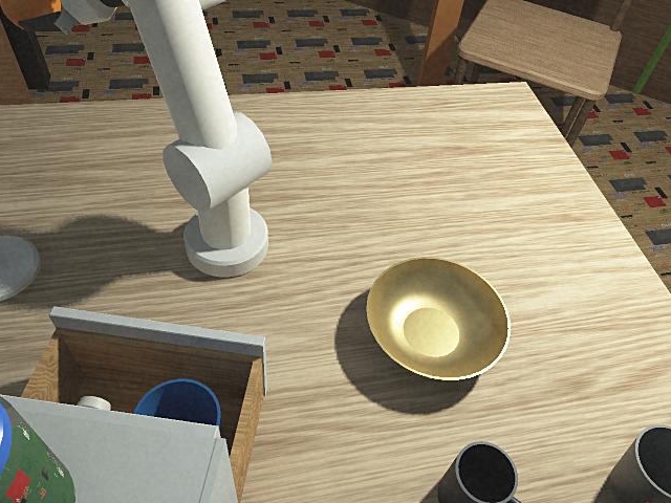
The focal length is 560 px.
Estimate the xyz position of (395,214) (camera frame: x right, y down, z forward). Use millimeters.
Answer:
(99, -61, 914)

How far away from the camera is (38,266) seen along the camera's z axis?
0.782m

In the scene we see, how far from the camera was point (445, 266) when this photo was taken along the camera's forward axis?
80.0 centimetres

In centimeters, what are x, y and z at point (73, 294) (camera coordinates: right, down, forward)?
(-35.5, 5.9, 77.0)

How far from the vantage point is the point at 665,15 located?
213.7 centimetres

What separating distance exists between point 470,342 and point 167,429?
47.4cm

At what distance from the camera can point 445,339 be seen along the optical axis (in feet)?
2.511

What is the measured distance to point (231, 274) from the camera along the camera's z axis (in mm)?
800

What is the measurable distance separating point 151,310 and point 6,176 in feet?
1.192

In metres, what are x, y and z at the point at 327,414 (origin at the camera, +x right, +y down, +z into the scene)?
(-0.009, 0.200, 0.689)

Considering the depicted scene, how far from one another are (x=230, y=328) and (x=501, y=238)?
0.451 m

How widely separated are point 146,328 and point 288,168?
44.5 centimetres

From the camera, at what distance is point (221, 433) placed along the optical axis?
656mm

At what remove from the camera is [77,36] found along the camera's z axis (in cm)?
231.5

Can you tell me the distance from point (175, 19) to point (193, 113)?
0.332 ft

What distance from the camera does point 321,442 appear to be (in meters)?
0.666

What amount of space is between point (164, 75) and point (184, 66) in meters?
0.027

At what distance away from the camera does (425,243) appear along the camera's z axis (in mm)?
878
